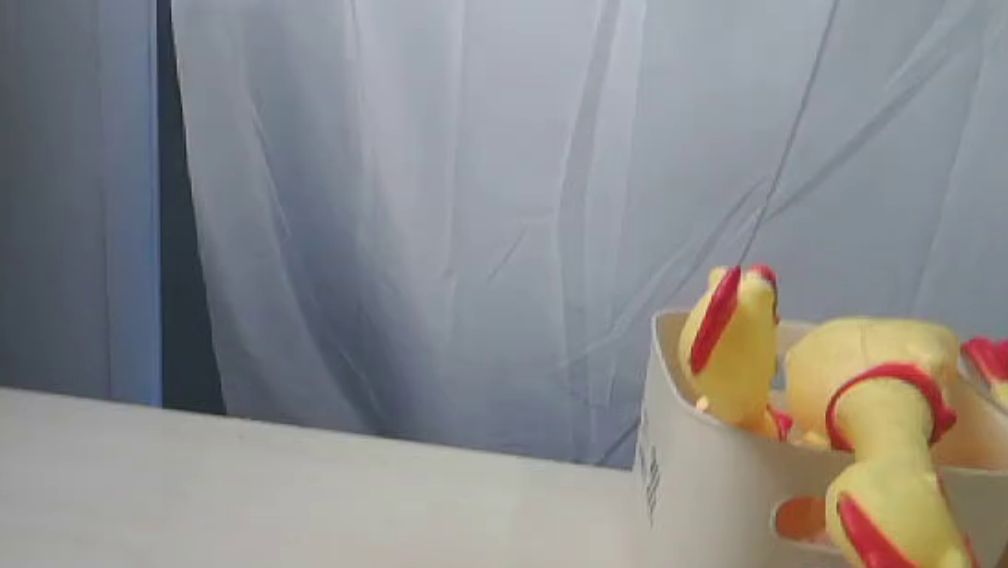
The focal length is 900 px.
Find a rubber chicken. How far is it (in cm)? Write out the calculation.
Pixel: (728, 332)
Edge pixels: (681, 359), (774, 350)
Span in pixels = sqrt((774 - 681)^2 + (359 - 350)^2) = 93 px
Physical span ≈ 3.8 cm
Distance = focal length * physical span / span in pixels = 900 * 3.8 / 93 = 36.8 cm
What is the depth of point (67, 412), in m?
0.698
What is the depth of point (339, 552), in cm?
55.2
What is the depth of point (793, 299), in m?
0.785
